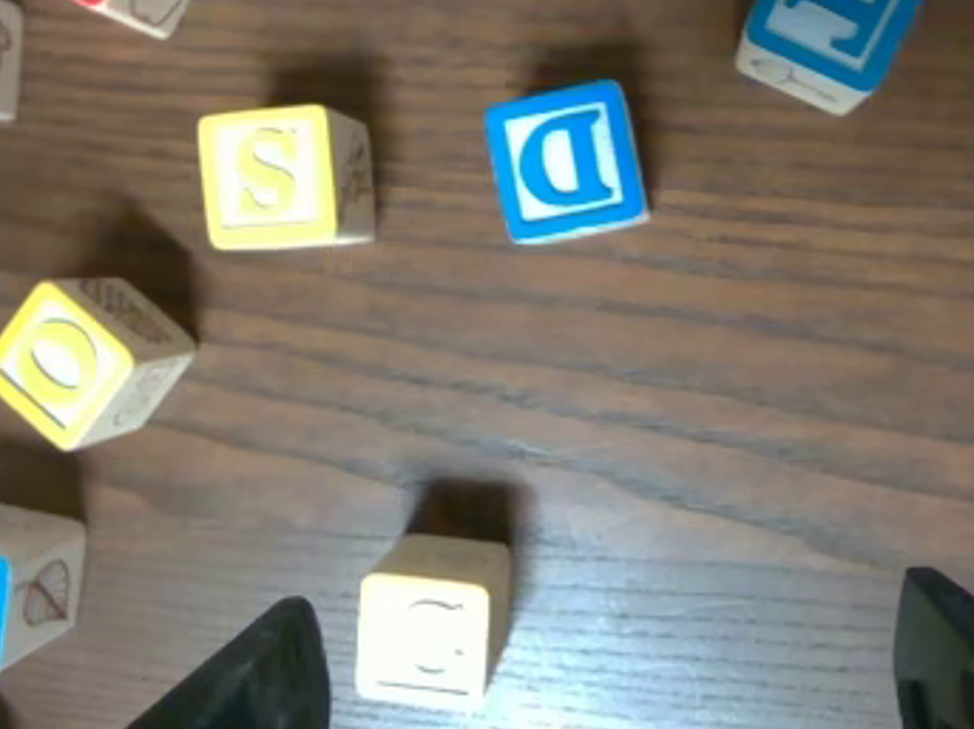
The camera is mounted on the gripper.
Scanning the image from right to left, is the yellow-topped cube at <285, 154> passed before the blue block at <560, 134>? no
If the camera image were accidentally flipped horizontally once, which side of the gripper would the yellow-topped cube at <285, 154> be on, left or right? right
